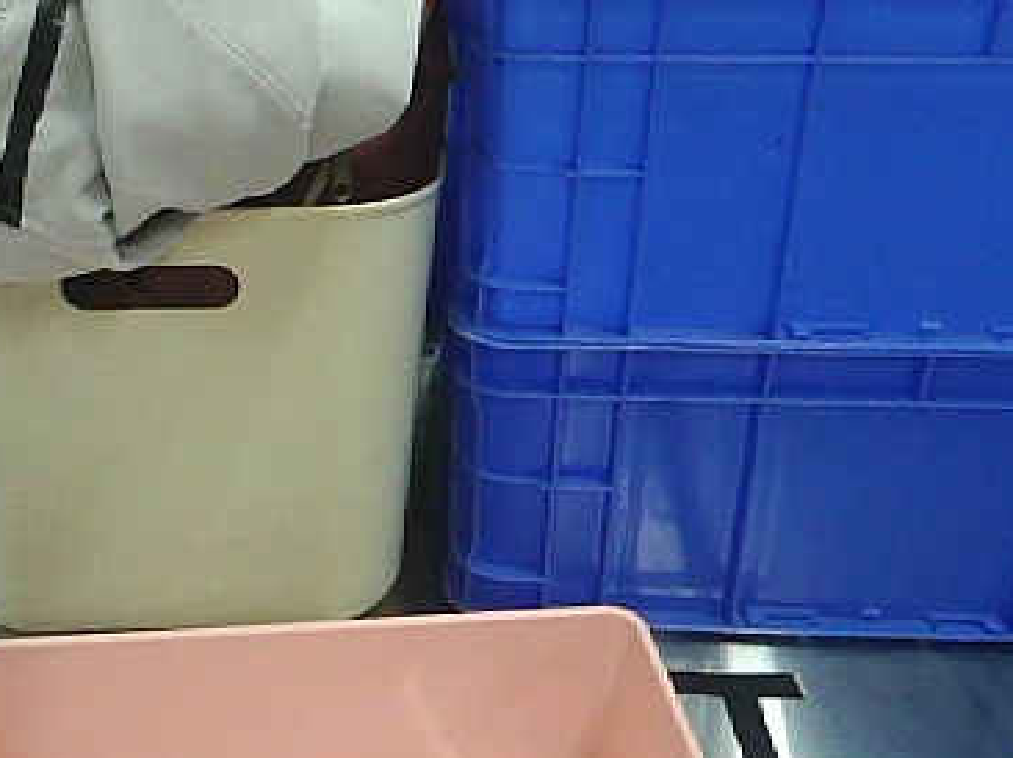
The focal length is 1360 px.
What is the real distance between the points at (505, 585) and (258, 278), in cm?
20.7
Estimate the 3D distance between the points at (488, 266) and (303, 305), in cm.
8.6
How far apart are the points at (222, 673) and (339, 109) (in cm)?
22.3
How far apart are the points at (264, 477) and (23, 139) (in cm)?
22.4
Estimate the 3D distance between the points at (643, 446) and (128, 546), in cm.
25.0
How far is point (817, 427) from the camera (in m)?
0.640
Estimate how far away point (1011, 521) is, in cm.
65.7
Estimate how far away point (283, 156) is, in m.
0.506
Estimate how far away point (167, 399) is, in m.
0.618
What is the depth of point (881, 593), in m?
0.680
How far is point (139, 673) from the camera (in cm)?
53.3
